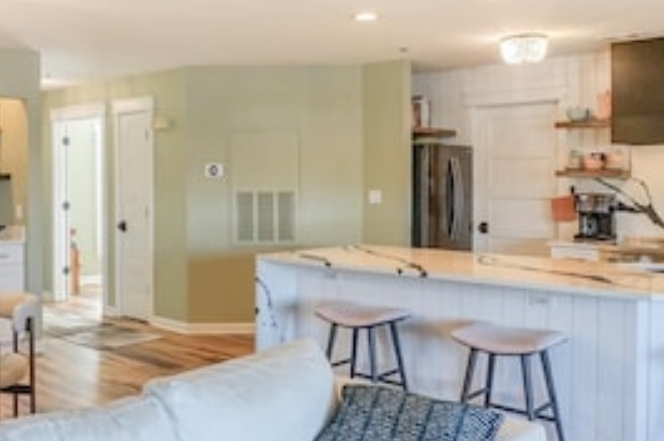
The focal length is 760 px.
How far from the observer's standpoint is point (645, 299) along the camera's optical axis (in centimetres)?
374

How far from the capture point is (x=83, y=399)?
15.3 ft

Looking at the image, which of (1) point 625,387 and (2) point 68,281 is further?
(2) point 68,281

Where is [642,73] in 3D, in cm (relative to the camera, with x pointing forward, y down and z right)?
(617, -107, 221)

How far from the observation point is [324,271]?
16.0 ft

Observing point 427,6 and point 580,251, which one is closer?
point 427,6

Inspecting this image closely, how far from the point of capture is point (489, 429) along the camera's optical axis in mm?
2299

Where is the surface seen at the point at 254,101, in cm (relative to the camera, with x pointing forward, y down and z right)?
(698, -108, -74)

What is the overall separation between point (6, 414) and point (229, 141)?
343 centimetres

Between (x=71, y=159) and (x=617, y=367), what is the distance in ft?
22.7

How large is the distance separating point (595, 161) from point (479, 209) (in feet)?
3.60

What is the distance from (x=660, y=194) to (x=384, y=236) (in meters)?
2.13

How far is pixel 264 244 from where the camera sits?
23.1 ft

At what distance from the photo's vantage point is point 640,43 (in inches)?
244

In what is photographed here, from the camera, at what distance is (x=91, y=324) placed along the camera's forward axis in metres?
7.04

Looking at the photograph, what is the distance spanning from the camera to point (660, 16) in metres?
5.45

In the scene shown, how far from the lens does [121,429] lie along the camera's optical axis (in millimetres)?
1933

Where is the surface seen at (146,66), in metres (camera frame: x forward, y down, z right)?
(6.87, -1.42, -1.72)

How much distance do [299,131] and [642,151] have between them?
2.75 meters

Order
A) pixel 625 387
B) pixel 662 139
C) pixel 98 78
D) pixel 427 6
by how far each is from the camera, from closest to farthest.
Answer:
1. pixel 625 387
2. pixel 427 6
3. pixel 662 139
4. pixel 98 78

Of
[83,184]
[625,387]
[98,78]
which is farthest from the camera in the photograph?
[83,184]

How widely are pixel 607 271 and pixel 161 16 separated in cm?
303
